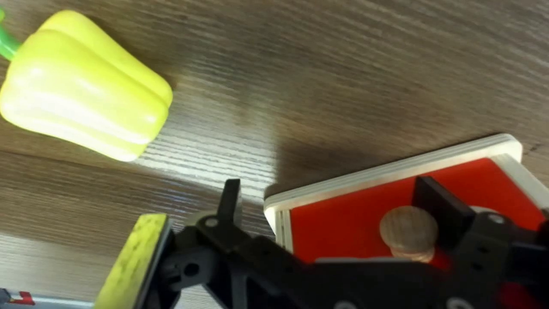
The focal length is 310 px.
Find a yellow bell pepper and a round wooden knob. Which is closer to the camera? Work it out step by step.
Yellow bell pepper: pixel (85, 86), depth ≈ 12.0 cm
Round wooden knob: pixel (407, 228), depth ≈ 14.6 cm
Compare the depths: 12.0 < 14.6
Closer: yellow bell pepper
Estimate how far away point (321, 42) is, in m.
0.148
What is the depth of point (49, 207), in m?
0.214
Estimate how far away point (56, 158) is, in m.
0.189
